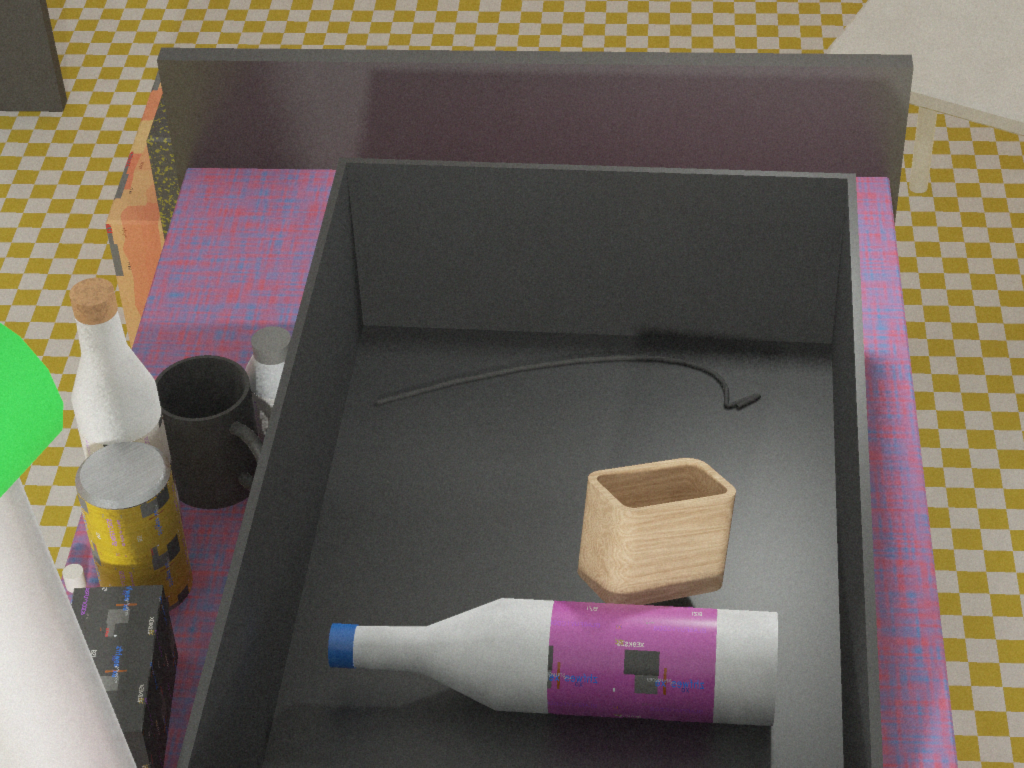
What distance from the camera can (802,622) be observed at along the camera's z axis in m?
1.45

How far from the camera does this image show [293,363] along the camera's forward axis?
142.3cm

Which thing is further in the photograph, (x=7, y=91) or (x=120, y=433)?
(x=7, y=91)

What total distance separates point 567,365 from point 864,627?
0.48 metres

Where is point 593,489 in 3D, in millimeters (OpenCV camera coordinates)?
(56, 72, 1400)

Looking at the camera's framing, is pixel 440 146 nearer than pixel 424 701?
No

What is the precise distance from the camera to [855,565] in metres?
1.33

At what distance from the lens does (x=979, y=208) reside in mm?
3157

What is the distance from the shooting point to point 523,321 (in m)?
1.69

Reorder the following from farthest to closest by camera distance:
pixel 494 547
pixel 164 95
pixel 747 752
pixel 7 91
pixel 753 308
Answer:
pixel 7 91 → pixel 164 95 → pixel 753 308 → pixel 494 547 → pixel 747 752

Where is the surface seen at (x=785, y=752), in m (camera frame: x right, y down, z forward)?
(0.183, 0.246, 1.369)

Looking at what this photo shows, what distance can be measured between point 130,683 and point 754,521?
0.48m

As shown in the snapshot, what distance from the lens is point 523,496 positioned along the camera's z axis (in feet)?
5.10

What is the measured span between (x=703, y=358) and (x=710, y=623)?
1.174ft

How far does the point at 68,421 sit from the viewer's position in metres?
2.87

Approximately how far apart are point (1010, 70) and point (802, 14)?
998 millimetres

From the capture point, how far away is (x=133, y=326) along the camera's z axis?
2938 millimetres
